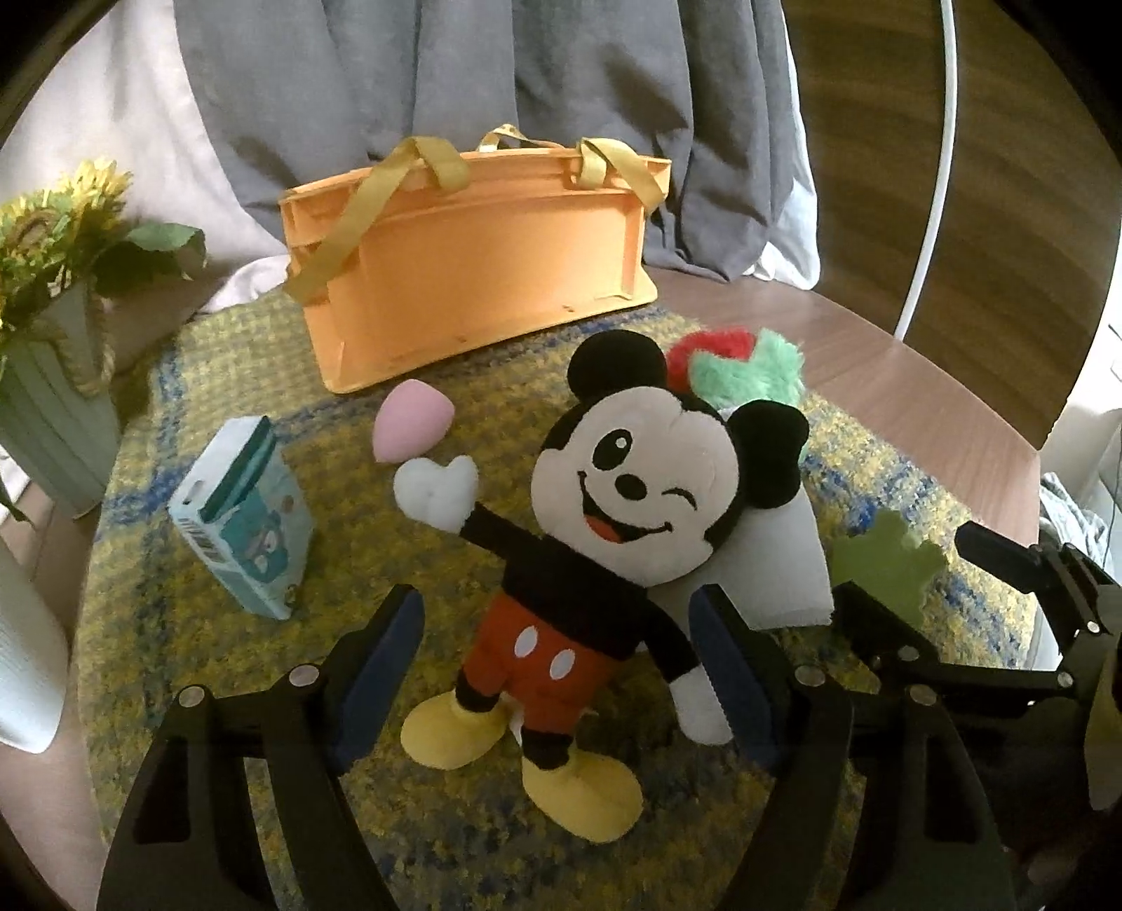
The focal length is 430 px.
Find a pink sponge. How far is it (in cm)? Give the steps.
Pixel: (404, 419)
Edges: (387, 463), (432, 387)
Apparent size = sqrt((432 - 387)**2 + (463 - 387)**2) = 88 px
Physical size ~ 4.5 cm
Depth = focal length * physical size / apparent size = 430 * 4.5 / 88 = 22.0 cm
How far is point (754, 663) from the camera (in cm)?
7.3
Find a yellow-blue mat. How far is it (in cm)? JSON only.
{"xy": [222, 654], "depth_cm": 13.4}
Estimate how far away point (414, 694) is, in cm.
13.5
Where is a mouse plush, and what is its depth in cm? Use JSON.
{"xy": [630, 491], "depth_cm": 11.0}
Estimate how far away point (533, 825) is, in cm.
10.3
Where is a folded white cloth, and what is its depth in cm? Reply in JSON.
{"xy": [780, 561], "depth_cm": 11.7}
